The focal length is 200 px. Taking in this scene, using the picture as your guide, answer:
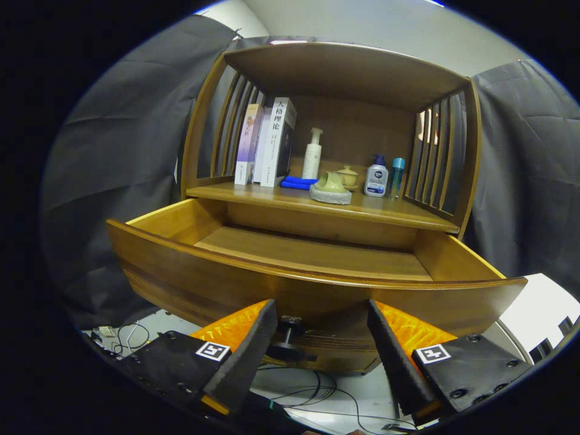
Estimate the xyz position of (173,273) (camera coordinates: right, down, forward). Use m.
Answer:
(-0.121, 0.061, 0.166)

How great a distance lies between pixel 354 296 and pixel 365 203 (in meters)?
0.298

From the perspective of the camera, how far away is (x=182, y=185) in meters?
0.361

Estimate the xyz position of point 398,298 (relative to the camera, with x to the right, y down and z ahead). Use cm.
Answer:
(7.8, 6.9, 11.9)

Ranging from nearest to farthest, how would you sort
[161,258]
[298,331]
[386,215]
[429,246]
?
[298,331]
[161,258]
[386,215]
[429,246]

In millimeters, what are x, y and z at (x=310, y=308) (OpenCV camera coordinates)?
(13, 80, 137)

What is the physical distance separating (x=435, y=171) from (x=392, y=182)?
0.146m

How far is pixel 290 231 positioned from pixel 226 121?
1.266ft

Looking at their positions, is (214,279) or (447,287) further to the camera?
(214,279)

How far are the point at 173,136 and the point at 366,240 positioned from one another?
1.005m

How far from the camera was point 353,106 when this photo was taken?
0.546 m

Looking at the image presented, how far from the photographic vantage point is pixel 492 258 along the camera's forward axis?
62.4 cm

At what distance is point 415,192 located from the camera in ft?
1.603

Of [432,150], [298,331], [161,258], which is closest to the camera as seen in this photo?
[298,331]

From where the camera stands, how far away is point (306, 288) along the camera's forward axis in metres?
0.132

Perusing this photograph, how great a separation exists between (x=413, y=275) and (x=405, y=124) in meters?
0.557

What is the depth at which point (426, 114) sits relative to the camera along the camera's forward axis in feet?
1.367

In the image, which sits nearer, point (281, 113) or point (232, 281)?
point (232, 281)

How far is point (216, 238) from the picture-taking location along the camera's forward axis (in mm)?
426

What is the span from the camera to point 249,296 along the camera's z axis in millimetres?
148

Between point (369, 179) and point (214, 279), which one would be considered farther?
point (369, 179)

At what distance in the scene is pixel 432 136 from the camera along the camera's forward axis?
38.9 centimetres

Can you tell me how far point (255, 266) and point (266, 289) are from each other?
0.073ft
